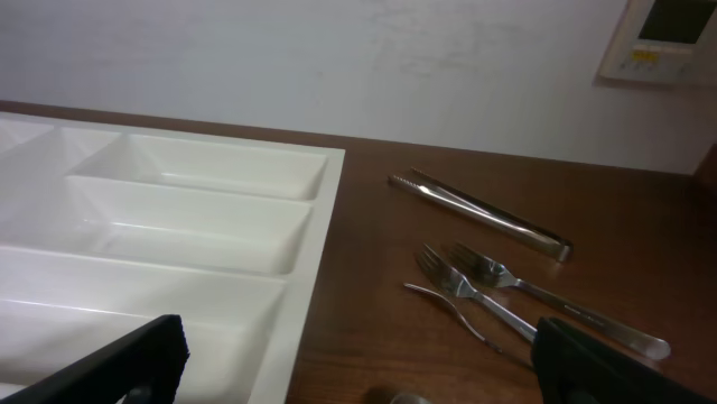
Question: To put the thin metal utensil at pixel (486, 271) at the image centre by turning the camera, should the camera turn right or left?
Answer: right

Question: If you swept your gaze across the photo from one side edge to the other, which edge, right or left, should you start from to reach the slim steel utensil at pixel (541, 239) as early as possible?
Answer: right

